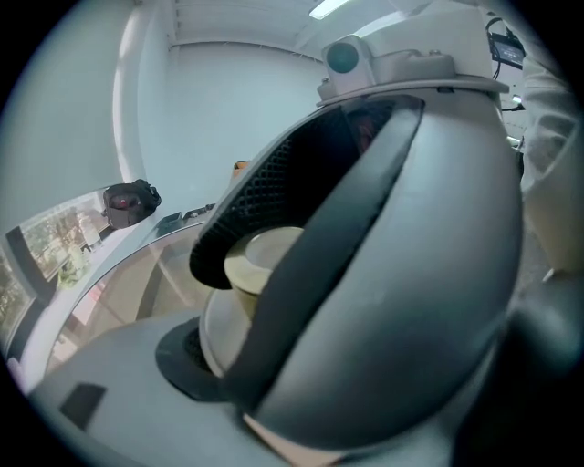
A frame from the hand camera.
Query: Give me the direct distance from the spot at (177, 160) to the spot at (283, 103). In cm, please. Format: JSON
Result: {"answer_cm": 196}
Query: What's the z-distance of the spot at (268, 105) from the camera? In cm, please. Format: JSON
Result: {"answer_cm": 180}
Query: If I'm looking through this camera, how far away is the spot at (217, 113)? In cm, please. Format: JSON
Result: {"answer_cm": 152}
Query: Quick one: depth of the spot at (220, 146)? In cm, please. Format: JSON
Result: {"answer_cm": 175}
Query: Give me the range from the camera to the spot at (202, 158). In cm, please. Format: JSON
Result: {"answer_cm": 168}
Query: Depth of the spot at (283, 103) minus depth of the spot at (177, 160)? In cm, please. Format: JSON
Result: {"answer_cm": 37}
Query: How much distance separates the camera from the spot at (276, 122)? In cm, please. Format: JSON
Result: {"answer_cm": 197}
Query: Estimate how far the spot at (220, 146) lies from the spot at (202, 158) in the physical scene. In cm, please. Format: JSON
Result: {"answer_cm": 33}
